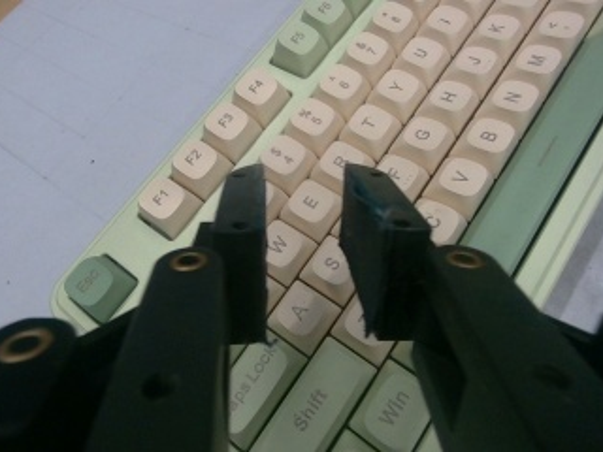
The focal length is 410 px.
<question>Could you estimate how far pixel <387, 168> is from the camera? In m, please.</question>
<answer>0.143 meters</answer>
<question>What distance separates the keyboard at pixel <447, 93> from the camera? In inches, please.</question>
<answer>6.0 inches</answer>
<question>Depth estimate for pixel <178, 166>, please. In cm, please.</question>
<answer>14.8 centimeters</answer>
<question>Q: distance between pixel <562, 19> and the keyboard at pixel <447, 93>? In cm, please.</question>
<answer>5.3 centimeters</answer>
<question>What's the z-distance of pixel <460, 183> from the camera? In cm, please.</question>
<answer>13.6 centimeters</answer>
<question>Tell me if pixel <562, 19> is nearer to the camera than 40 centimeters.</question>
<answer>Yep</answer>
